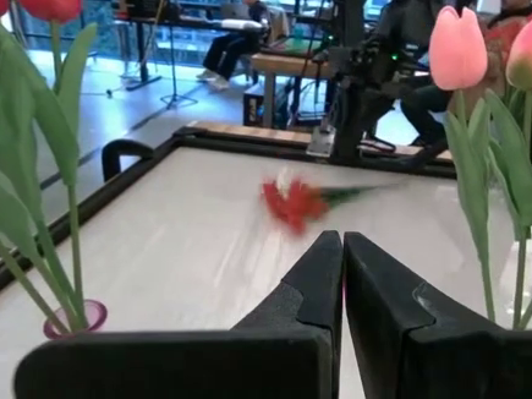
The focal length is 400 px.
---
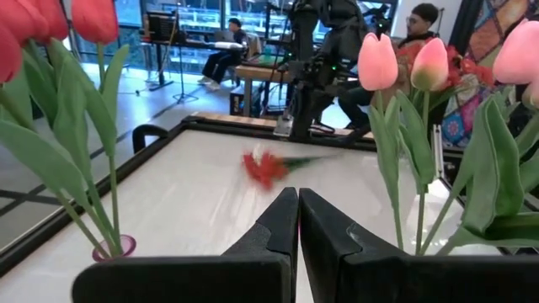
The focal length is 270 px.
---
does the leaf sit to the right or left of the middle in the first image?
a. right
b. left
a

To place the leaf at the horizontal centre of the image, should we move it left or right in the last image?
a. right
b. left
b

